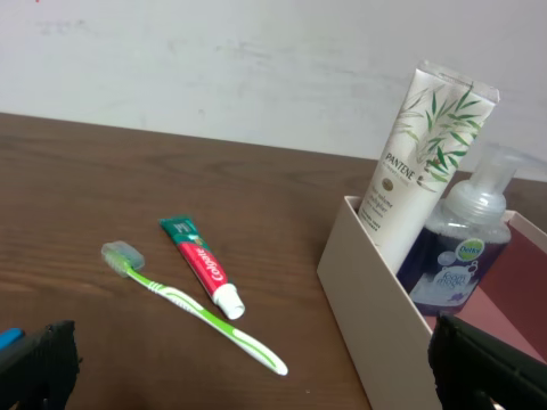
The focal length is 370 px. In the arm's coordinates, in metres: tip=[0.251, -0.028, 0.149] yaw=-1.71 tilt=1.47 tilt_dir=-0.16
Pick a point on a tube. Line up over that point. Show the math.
Tube: at (450, 101)
Going straight down, the gripper lands: below the picture
Error right in the picture ≈ 0.127 m
Error up in the picture ≈ 0.176 m
Picture right, in the arm's axes = (cos(yaw), sin(yaw)) = (cos(-1.71), sin(-1.71)) = (-0.139, -0.990)
Picture up, in the arm's axes = (-sin(yaw), cos(yaw)) = (0.990, -0.139)
Move = error right × picture right + error up × picture up = 0.127 × (-0.139, -0.990) + 0.176 × (0.990, -0.139) = (0.157, -0.150) m
Target = tip + move = (0.251, -0.028) + (0.157, -0.150) = (0.408, -0.178) m
Length of the move = √(0.157² + (-0.150)²) = 0.217 m
Lined up to begin with (within 0.02 m)? 0.217 ≥ 0.02, so no
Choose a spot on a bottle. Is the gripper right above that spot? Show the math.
Bottle: at (463, 239)
Going straight down, the gripper lands: below the picture
Error right in the picture ≈ 0.192 m
Error up in the picture ≈ 0.177 m
Picture right, in the arm's axes = (cos(yaw), sin(yaw)) = (cos(-1.71), sin(-1.71)) = (-0.139, -0.990)
Picture up, in the arm's axes = (-sin(yaw), cos(yaw)) = (0.990, -0.139)
Move = error right × picture right + error up × picture up = 0.192 × (-0.139, -0.990) + 0.177 × (0.990, -0.139) = (0.149, -0.215) m
Target = tip + move = (0.251, -0.028) + (0.149, -0.215) = (0.400, -0.243) m
Length of the move = √(0.149² + (-0.215)²) = 0.262 m
Lined up (within 0.02 m)? 0.262 ≥ 0.02, so no
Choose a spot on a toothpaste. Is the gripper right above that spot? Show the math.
Toothpaste: at (179, 227)
Going straight down, the gripper lands: below the picture
Error right in the picture ≈ -0.039 m
Error up in the picture ≈ 0.245 m
Picture right, in the arm's axes = (cos(yaw), sin(yaw)) = (cos(-1.71), sin(-1.71)) = (-0.139, -0.990)
Picture up, in the arm's axes = (-sin(yaw), cos(yaw)) = (0.990, -0.139)
Move = error right × picture right + error up × picture up = -0.039 × (-0.139, -0.990) + 0.245 × (0.990, -0.139) = (0.248, 0.005) m
Target = tip + move = (0.251, -0.028) + (0.248, 0.005) = (0.499, -0.023) m
Length of the move = √(0.248² + 0.005²) = 0.248 m
Lined up (within 0.02 m)? 0.248 ≥ 0.02, so no
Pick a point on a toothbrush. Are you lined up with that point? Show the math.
Toothbrush: at (123, 257)
Going straight down, the gripper lands: below the picture
Error right in the picture ≈ -0.080 m
Error up in the picture ≈ 0.189 m
Picture right, in the arm's axes = (cos(yaw), sin(yaw)) = (cos(-1.71), sin(-1.71)) = (-0.139, -0.990)
Picture up, in the arm's axes = (-sin(yaw), cos(yaw)) = (0.990, -0.139)
Move = error right × picture right + error up × picture up = -0.080 × (-0.139, -0.990) + 0.189 × (0.990, -0.139) = (0.198, 0.053) m
Target = tip + move = (0.251, -0.028) + (0.198, 0.053) = (0.449, 0.025) m
Length of the move = √(0.198² + 0.053²) = 0.205 m
Lined up (within 0.02 m)? 0.205 ≥ 0.02, so no
